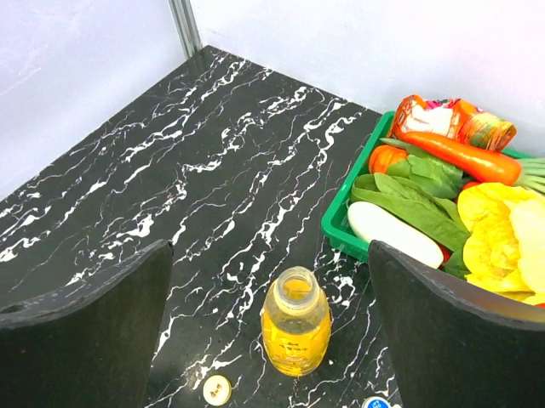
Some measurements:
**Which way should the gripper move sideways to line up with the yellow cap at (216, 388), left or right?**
left

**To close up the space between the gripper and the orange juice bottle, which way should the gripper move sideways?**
right

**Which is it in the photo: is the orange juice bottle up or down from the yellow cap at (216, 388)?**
up

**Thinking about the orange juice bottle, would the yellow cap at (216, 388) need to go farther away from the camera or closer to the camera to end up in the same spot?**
closer

